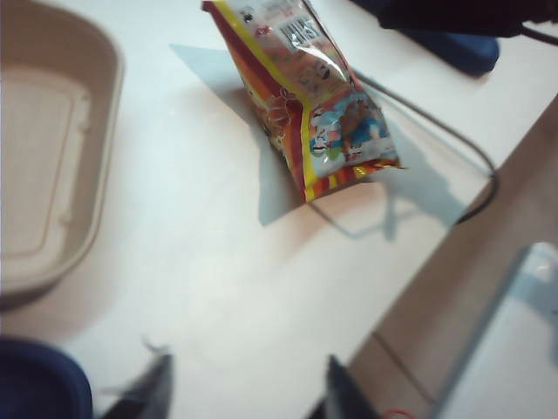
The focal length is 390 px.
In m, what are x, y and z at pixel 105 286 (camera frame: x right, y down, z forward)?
(-0.118, 0.050, 0.259)

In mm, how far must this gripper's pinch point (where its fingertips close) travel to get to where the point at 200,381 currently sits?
189

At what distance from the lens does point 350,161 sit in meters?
0.31

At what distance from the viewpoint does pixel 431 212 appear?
41.1 cm

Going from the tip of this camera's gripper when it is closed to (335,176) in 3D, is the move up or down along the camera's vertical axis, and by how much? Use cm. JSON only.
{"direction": "up", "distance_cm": 6.4}

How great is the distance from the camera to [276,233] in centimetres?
32.6

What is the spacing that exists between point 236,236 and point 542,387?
340mm

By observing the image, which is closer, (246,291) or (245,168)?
(246,291)

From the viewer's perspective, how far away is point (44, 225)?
254 mm

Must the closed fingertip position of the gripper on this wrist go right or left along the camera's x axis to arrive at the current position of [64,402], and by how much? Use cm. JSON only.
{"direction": "left", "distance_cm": 10.7}

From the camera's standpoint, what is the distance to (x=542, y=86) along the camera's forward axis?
615mm

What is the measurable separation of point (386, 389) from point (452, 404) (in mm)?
697

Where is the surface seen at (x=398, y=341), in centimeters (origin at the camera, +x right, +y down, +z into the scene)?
(29.3, 34.5, 104.5)

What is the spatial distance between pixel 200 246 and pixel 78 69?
158mm

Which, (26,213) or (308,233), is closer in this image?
(26,213)

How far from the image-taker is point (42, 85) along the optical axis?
286mm

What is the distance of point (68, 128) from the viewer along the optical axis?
28.3cm

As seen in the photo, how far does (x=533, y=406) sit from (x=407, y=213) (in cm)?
21.7

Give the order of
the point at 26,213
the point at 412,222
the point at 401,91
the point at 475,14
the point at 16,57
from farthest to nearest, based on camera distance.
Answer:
the point at 401,91 > the point at 412,222 > the point at 16,57 > the point at 26,213 > the point at 475,14

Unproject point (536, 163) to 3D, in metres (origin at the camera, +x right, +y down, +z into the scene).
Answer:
(1.017, -0.191, 1.617)

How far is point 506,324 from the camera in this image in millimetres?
405

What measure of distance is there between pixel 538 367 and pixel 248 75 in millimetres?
397

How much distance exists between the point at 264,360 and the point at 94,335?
0.11m

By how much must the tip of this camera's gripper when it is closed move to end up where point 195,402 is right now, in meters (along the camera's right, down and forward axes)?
(-0.049, 0.086, 0.161)

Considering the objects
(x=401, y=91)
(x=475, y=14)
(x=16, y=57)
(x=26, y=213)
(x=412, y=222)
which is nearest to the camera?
(x=475, y=14)

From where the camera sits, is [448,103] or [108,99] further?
[448,103]

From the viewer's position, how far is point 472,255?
1.28 m
